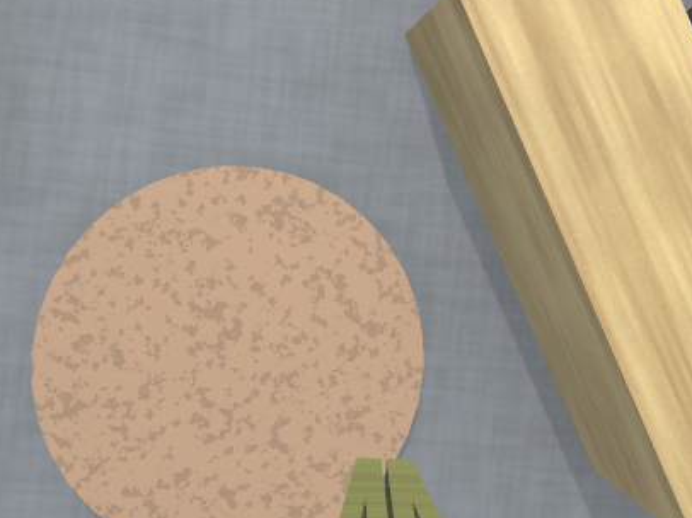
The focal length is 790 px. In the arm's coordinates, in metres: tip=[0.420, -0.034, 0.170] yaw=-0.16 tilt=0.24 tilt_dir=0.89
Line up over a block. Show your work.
Block: pixel (638, 232)
Spot straight below the gripper: (326, 390)
Error right in the image ≈ 0.059 m
Error up in the image ≈ 0.043 m
Image right, in the arm's axes = (cos(yaw), sin(yaw)) = (cos(-0.16), sin(-0.16)) = (0.987, -0.159)
Image up, in the arm's axes = (-sin(yaw), cos(yaw)) = (0.159, 0.987)
Move = error right × image right + error up × image up = 0.059 × (0.987, -0.159) + 0.043 × (0.159, 0.987) = (0.065, 0.033) m
New position = tip + move = (0.420, -0.034) + (0.065, 0.033) = (0.485, -0.001) m
Distance to move = √(0.065² + 0.033²) = 0.073 m
Already lined up (within 0.02 m)? 0.073 ≥ 0.02, so no
